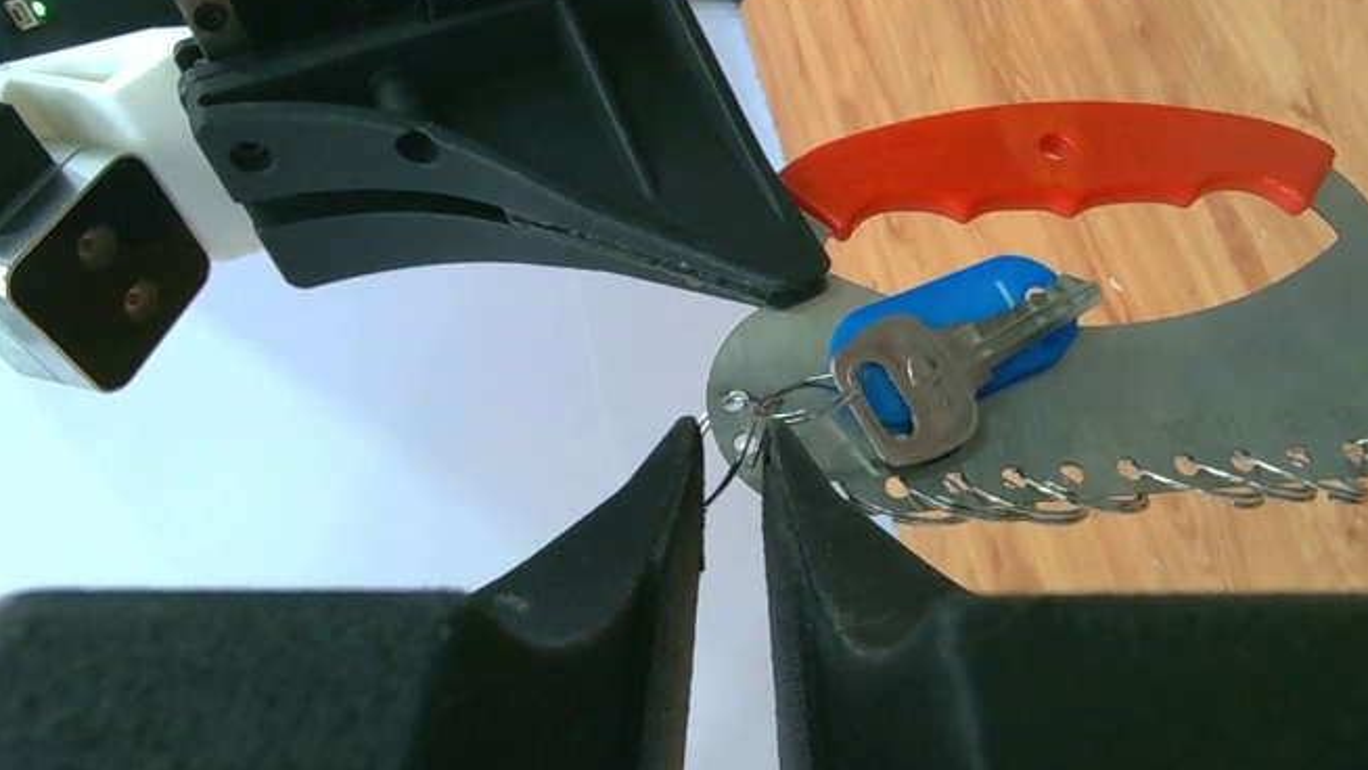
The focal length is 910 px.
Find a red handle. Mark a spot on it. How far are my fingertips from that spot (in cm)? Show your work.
Where the fingertips would meet: pixel (727, 427), depth ≈ 14.9 cm
Red handle: pixel (1026, 157), depth ≈ 17.8 cm
Forward = object depth - fingertip depth = 17.8 - 14.9 = 2.9 cm
Right of the fingertips ≈ 5.9 cm
Down from the fingertips ≈ -4.9 cm
Straight-line distance = sqrt(forward^2 + right^2 + down^2) = sqrt(2.9^2 + 5.9^2 + (-4.9)^2) = 8.2 cm
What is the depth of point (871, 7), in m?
0.762
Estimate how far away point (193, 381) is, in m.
0.739
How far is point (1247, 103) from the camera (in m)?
0.440
